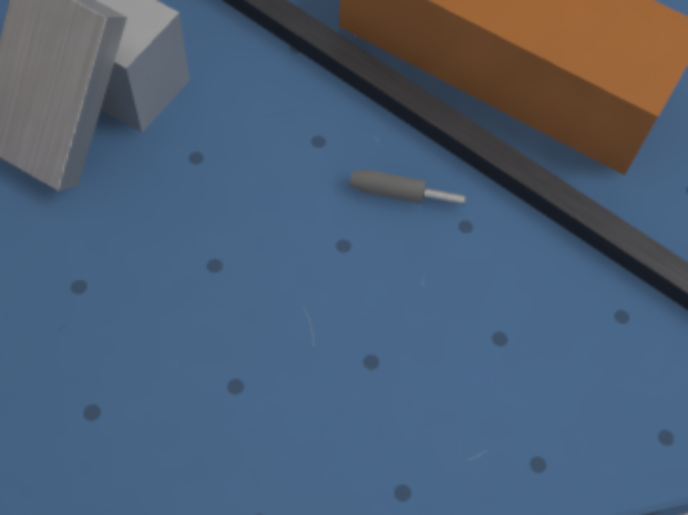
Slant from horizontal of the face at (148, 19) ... 0 degrees
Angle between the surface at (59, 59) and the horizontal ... 49 degrees
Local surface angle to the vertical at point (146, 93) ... 0 degrees
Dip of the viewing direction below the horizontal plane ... 61 degrees
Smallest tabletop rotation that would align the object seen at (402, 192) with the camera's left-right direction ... 11 degrees
